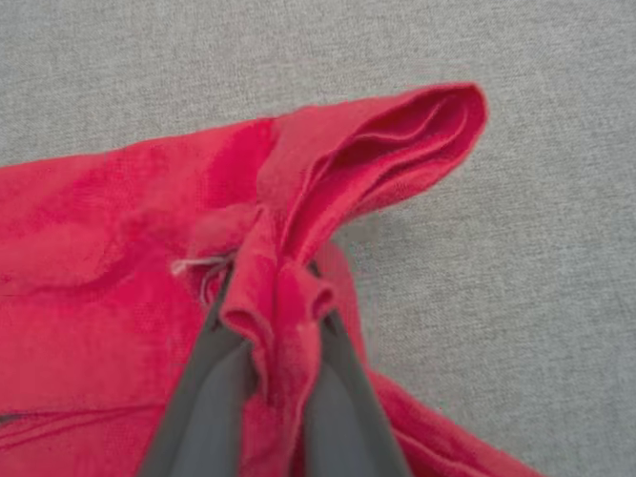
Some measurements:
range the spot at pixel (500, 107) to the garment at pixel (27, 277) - 18.3 centimeters.
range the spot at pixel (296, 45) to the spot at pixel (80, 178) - 10.2 centimeters.
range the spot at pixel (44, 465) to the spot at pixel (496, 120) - 19.5 centimeters.
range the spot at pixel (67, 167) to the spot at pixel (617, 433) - 20.3 centimeters.
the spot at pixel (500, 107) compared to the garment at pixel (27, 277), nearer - The garment at pixel (27, 277).
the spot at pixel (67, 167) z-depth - 16.6 centimeters.
